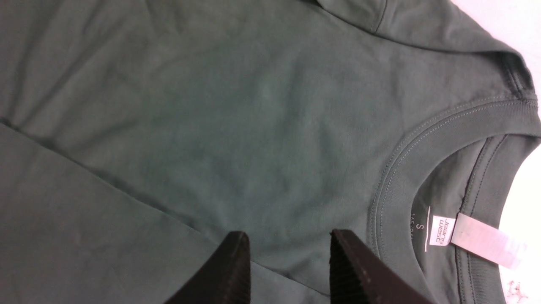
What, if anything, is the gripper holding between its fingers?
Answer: The gripper is not visibly holding anything between its fingers.
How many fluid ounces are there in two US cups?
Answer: There are 16 US fluid ounces in two US cups.
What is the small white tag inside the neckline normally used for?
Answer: Showing size and garment information
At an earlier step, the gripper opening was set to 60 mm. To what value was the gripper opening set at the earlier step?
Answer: 60 mm
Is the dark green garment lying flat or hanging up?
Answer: Lying flat
Tell me the distance between the camera and the point at [60, 207]. In centimetres, please. Number only.
Answer: 25.2
